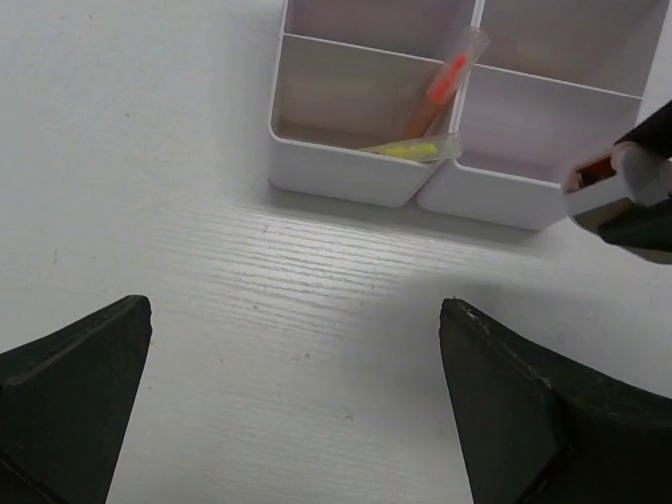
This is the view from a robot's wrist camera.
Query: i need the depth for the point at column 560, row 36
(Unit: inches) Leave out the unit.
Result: 12.1
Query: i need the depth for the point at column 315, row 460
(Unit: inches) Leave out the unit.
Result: 11.7
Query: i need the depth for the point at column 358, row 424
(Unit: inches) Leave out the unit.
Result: 12.0
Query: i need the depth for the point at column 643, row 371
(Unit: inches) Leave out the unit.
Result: 13.2
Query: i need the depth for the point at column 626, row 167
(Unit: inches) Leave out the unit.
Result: 7.7
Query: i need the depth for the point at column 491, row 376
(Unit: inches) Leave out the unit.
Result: 4.2
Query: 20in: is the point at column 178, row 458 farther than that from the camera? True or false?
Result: False.
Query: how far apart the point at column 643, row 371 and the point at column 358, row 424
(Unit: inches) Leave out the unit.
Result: 7.2
